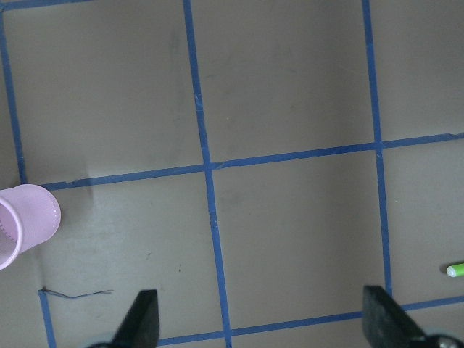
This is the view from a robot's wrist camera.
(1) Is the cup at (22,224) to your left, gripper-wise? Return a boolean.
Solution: true
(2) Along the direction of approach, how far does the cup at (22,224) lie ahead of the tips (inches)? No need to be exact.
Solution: Close to 8 inches.
